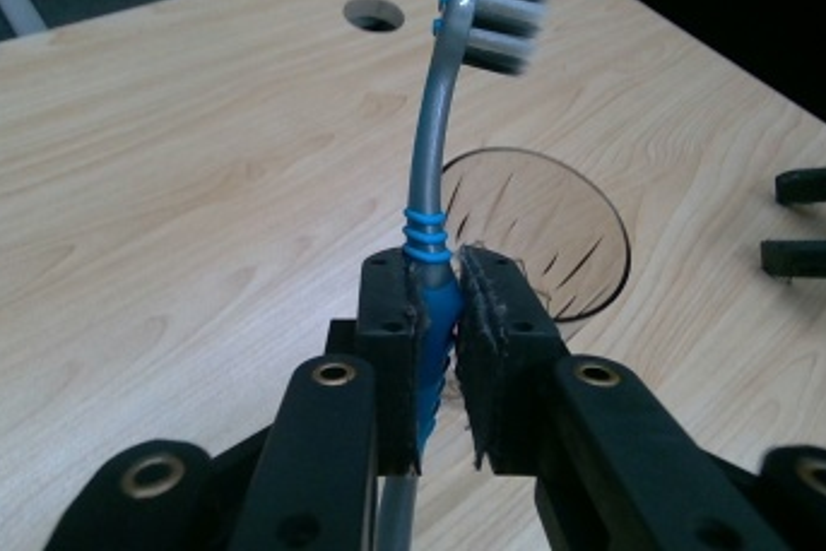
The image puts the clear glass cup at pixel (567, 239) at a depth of 0.217 m.
